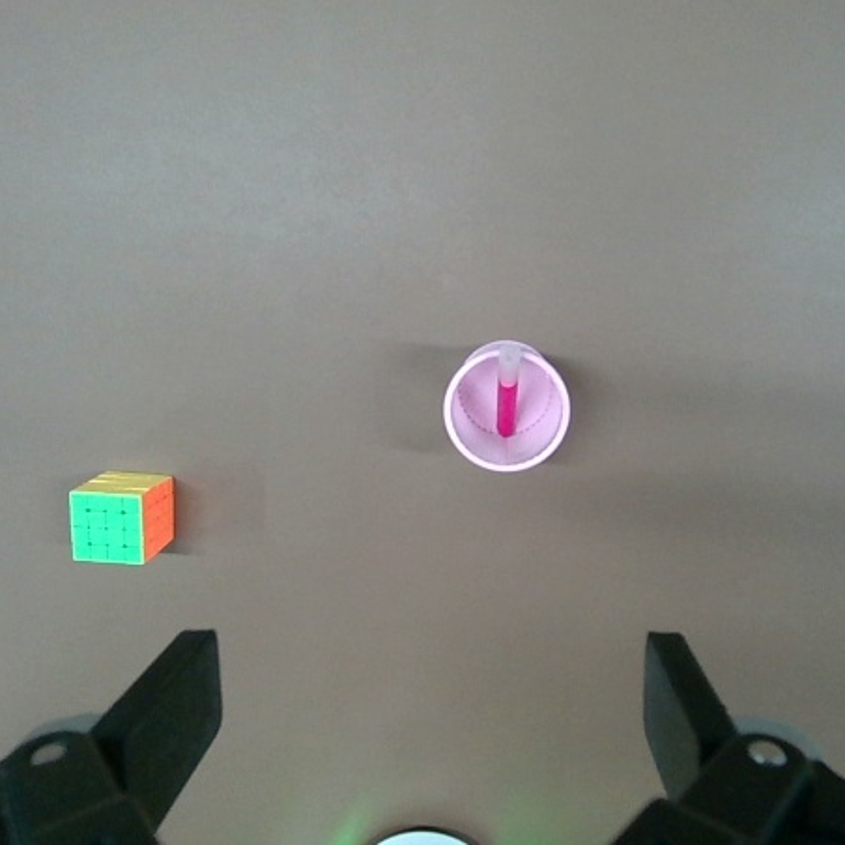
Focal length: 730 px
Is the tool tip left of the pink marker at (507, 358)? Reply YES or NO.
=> YES
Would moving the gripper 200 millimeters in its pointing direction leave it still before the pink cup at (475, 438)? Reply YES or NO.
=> YES
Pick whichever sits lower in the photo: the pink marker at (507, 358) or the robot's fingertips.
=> the robot's fingertips
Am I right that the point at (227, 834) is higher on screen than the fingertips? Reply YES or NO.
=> NO
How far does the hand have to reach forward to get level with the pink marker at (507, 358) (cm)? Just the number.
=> 34.9
